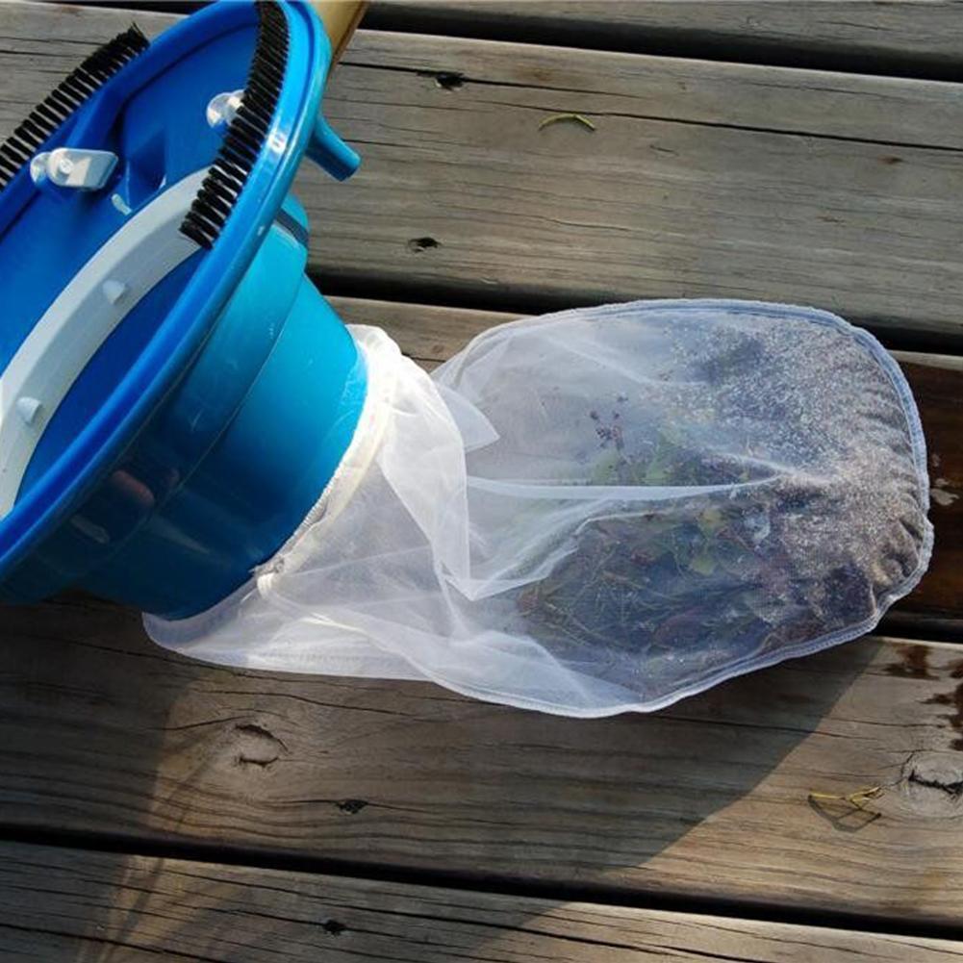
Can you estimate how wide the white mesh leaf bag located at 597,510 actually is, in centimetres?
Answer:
About 20.7 cm across.
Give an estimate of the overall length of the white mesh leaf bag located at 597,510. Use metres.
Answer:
close to 0.414 m
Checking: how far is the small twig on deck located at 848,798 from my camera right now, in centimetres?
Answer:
Roughly 93.6 cm.
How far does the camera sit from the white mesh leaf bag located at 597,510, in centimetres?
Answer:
90.8 cm from the camera.
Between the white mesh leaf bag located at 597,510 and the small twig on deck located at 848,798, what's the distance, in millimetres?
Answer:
About 208 mm, straight-line.
